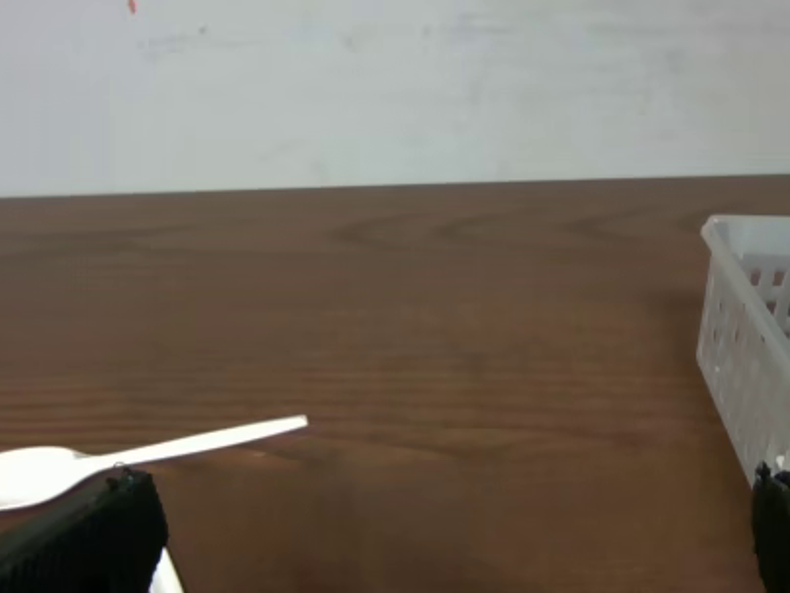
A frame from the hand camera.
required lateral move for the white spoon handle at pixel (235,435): left
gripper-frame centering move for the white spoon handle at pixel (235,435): left 4.5 in / down 5.8 in
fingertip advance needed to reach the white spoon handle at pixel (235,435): 7.5 in
